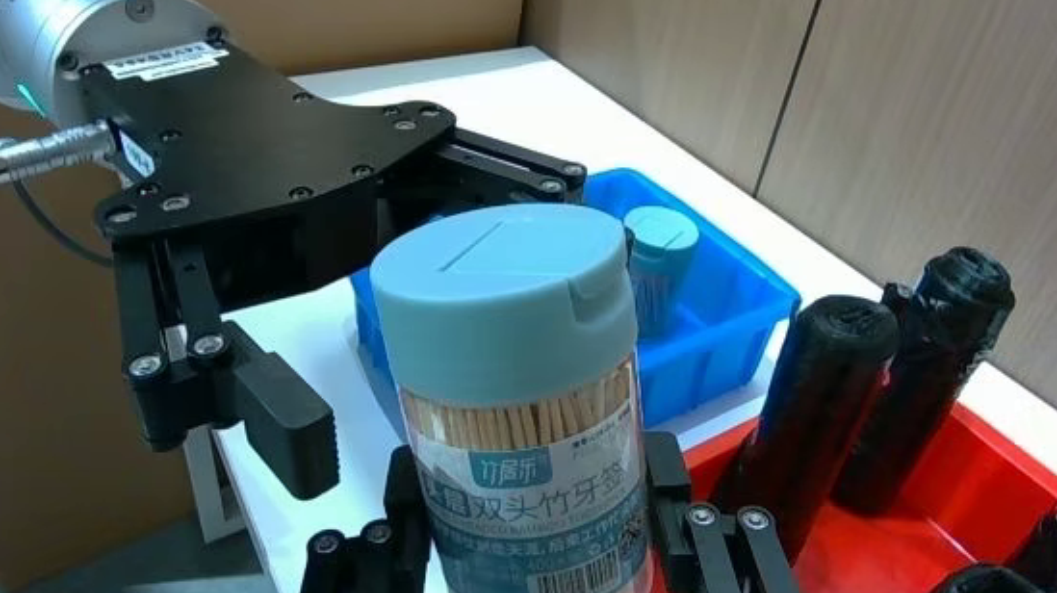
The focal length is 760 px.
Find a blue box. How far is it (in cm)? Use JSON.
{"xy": [724, 266], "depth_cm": 50.0}
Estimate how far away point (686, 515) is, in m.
0.14
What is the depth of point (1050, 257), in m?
0.50
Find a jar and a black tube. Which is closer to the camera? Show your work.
Jar: pixel (503, 301), depth ≈ 11.8 cm
Black tube: pixel (840, 343), depth ≈ 29.4 cm
Compare the depths: 11.8 < 29.4
Closer: jar
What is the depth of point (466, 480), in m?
0.13
